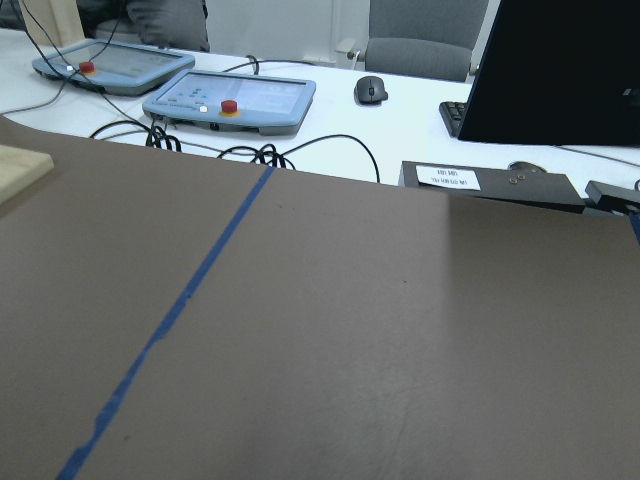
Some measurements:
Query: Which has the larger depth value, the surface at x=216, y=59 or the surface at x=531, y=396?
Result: The surface at x=216, y=59
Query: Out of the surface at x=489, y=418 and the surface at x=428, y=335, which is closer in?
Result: The surface at x=489, y=418
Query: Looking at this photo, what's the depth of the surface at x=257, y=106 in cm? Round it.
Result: 87 cm
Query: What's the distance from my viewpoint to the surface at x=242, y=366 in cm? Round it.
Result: 33 cm
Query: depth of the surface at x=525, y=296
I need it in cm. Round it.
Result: 40 cm
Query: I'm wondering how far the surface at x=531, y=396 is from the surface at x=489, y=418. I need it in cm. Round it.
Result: 4 cm
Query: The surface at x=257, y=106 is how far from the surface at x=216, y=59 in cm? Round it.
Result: 36 cm
